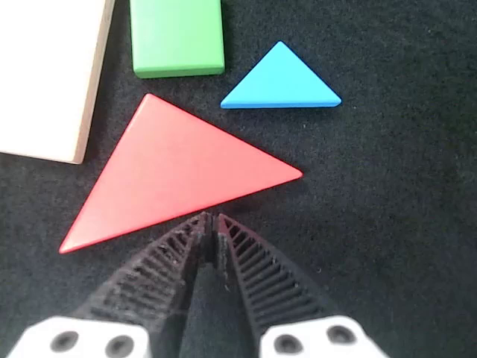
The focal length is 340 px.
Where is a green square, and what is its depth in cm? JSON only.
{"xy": [177, 38], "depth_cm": 13.1}
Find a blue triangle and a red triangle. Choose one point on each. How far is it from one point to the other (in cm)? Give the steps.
Blue triangle: pixel (282, 81), depth ~ 13.1 cm
Red triangle: pixel (175, 171), depth ~ 12.9 cm
Difference across the image ~ 5.4 cm
Depth difference = 13.1 - 12.9 = 0.2 cm
Total distance = sqrt(difference across the image**2 + depth difference**2) = sqrt(5.4**2 + 0.2**2) = 5.4 cm
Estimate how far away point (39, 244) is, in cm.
13.2
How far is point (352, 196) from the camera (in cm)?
13.8
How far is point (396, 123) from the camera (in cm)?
13.9
